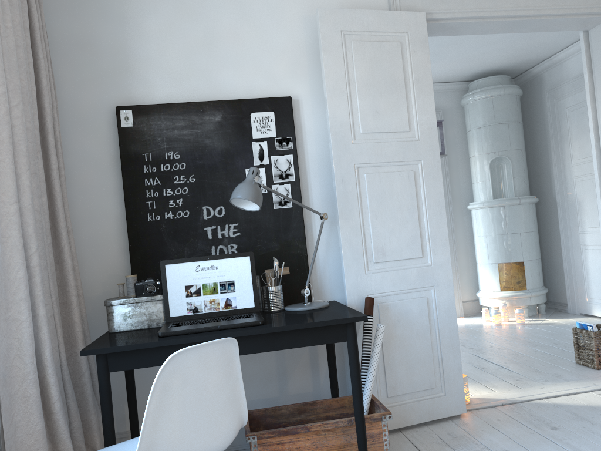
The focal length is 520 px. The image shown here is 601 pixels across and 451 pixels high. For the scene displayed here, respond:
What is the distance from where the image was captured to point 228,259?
8.22ft

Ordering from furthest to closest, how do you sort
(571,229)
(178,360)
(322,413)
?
(571,229), (322,413), (178,360)

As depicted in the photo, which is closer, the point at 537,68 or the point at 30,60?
the point at 30,60

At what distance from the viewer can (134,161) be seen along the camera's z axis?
2.77 metres

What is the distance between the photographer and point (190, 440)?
5.21ft

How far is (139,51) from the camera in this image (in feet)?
9.34

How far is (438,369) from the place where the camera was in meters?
2.95

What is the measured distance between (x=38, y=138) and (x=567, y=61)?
5.31 metres

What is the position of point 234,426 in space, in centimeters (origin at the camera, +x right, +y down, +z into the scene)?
(-22, 64, 173)

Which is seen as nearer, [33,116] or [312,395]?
[33,116]

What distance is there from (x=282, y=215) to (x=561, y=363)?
2.50 metres

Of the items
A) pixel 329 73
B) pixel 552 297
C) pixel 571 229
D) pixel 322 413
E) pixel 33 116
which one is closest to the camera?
pixel 33 116

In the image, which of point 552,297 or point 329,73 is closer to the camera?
point 329,73

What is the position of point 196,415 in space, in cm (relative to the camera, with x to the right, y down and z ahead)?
(-32, 55, 160)

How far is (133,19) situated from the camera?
2.84 metres

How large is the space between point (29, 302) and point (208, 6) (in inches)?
73.2

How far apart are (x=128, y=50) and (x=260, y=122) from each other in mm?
813

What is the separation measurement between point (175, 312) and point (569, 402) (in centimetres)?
233

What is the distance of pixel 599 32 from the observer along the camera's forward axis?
3415 mm

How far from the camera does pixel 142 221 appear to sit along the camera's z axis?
9.09ft

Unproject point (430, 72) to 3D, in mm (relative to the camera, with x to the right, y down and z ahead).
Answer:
(752, -940, 3010)

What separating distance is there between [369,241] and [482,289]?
3652 millimetres

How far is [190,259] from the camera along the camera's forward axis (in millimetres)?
2477
